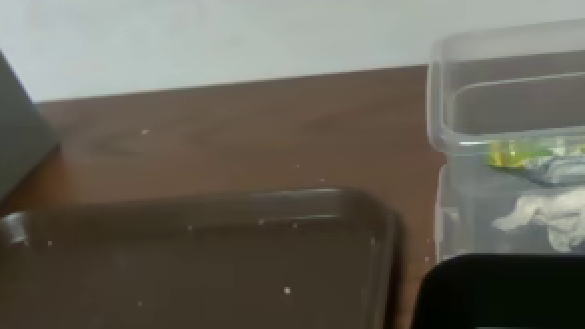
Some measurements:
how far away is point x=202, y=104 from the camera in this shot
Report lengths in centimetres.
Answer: 62.5
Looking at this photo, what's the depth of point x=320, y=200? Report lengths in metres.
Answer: 0.424
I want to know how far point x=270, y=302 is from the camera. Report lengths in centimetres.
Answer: 36.6
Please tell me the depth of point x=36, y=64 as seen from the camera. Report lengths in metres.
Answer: 0.695
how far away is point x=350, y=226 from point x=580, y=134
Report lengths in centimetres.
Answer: 15.6
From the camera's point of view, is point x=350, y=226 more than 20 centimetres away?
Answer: yes
